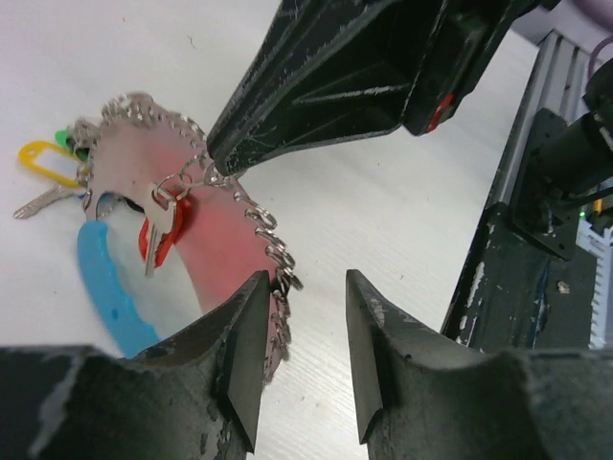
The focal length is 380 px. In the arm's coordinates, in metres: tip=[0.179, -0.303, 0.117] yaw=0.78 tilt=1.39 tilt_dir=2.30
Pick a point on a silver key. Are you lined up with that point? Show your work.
Silver key: pixel (58, 192)
Where the gripper would land if it went straight down: (263, 337)
Offset right in the image ≈ -0.140 m
Offset up in the image ≈ 0.083 m
Image right, in the arm's axes = (cos(yaw), sin(yaw)) = (cos(0.78), sin(0.78)) = (0.711, 0.703)
Image up, in the arm's axes = (-sin(yaw), cos(yaw)) = (-0.703, 0.711)
Move = offset right × image right + offset up × image up = -0.140 × (0.711, 0.703) + 0.083 × (-0.703, 0.711) = (-0.158, -0.039) m
Target = tip + move = (0.179, -0.303) + (-0.158, -0.039) = (0.021, -0.342) m
Length of the move = √((-0.158)² + (-0.039)²) = 0.163 m
Lined up (within 0.02 m)? 0.163 ≥ 0.02, so no
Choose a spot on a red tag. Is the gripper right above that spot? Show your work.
Red tag: pixel (184, 218)
Where the gripper would land if it went straight down: (263, 337)
Offset right in the image ≈ -0.052 m
Offset up in the image ≈ 0.034 m
Image right, in the arm's axes = (cos(yaw), sin(yaw)) = (cos(0.78), sin(0.78)) = (0.711, 0.703)
Image up, in the arm's axes = (-sin(yaw), cos(yaw)) = (-0.703, 0.711)
Move = offset right × image right + offset up × image up = -0.052 × (0.711, 0.703) + 0.034 × (-0.703, 0.711) = (-0.061, -0.012) m
Target = tip + move = (0.179, -0.303) + (-0.061, -0.012) = (0.118, -0.315) m
Length of the move = √((-0.061)² + (-0.012)²) = 0.062 m
Lined up (within 0.02 m)? 0.062 ≥ 0.02, so no
